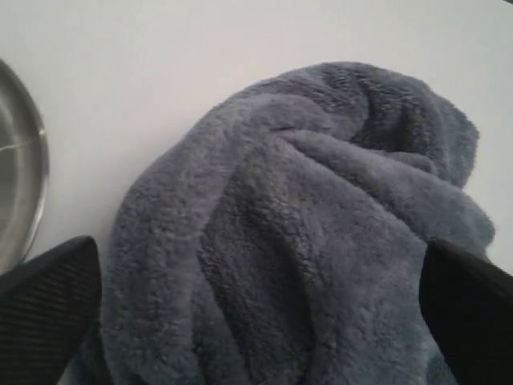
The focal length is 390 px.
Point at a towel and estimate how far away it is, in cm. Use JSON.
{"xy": [269, 241], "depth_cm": 16.7}
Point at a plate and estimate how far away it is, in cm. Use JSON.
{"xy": [24, 148], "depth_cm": 26.5}
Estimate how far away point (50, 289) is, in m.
0.10
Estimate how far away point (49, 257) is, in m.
0.10
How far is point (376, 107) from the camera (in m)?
0.23
